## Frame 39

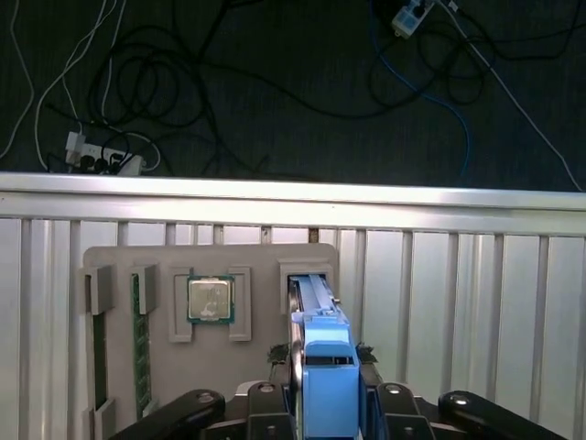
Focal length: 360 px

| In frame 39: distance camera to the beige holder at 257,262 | 296 mm. |
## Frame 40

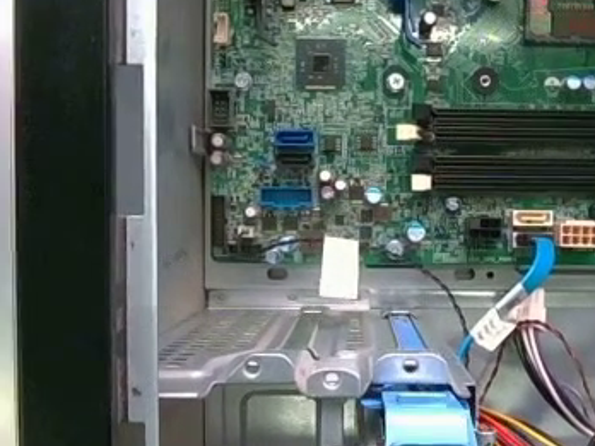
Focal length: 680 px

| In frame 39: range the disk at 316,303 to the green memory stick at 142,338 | 172 mm. |
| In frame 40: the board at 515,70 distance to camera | 289 mm. |
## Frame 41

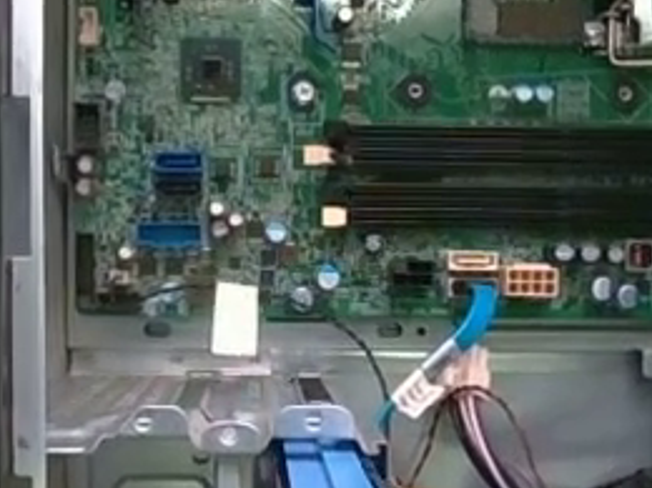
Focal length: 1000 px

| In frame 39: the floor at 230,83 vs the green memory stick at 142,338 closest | The green memory stick. |
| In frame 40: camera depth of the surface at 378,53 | 295 mm. |
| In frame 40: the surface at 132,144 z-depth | 149 mm. |
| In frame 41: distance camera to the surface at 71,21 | 348 mm. |
